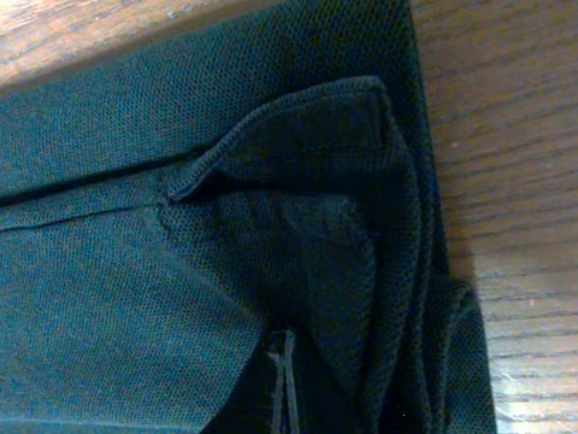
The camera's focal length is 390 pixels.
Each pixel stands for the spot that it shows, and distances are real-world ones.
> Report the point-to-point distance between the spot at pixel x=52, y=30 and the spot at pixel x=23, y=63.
1.3cm.
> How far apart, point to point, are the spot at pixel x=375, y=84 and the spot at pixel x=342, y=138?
1.2cm.
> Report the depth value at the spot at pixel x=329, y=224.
8.4cm.
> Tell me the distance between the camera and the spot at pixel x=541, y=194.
7.9cm.
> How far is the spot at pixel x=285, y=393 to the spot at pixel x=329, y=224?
3.5cm.
